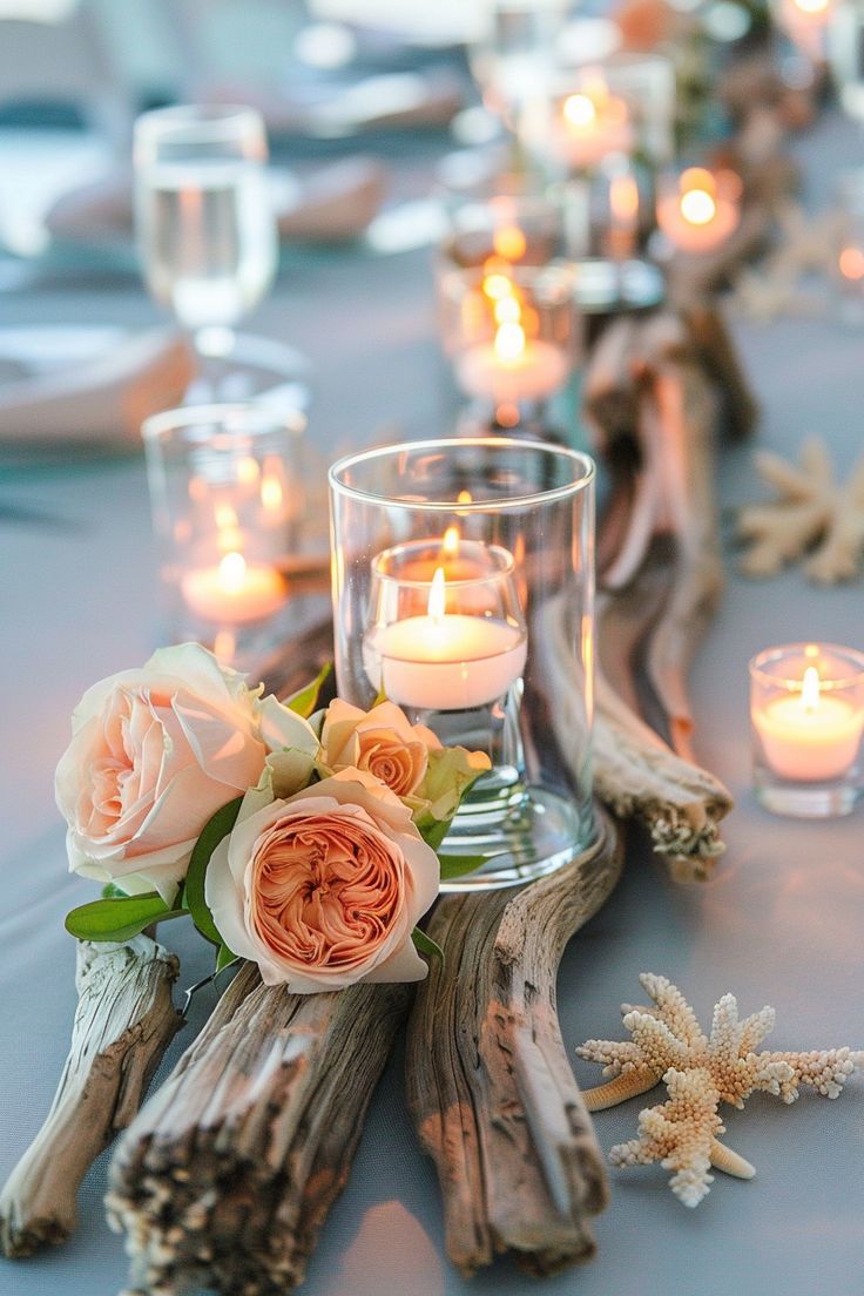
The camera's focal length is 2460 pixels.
From the lens, the tealight candle @ (446, 647) is about seventy-seven centimetres away.
Seen from the camera, the surface at (88, 485) lies at a depth of one hundred fifteen centimetres.
Of the stemmed water glass @ (211, 238) and the clear cylindrical glass candle holder @ (478, 628), the camera is farther from the stemmed water glass.
The weathered driftwood piece @ (657, 585) sits deeper in the scene than the surface at (386, 1004), by twenty-six centimetres.
The distance between the camera and the surface at (737, 918) comes out to seventy-eight centimetres.
From the clear cylindrical glass candle holder @ (478, 628) to the weathered driftwood piece @ (657, 585) it is twenty-two centimetres.
A string stretched from the stemmed water glass @ (211, 238) to the tealight candle @ (446, 647) would measure fifty centimetres.
The surface at (328, 1003) appears at a camera distance of seventy centimetres.
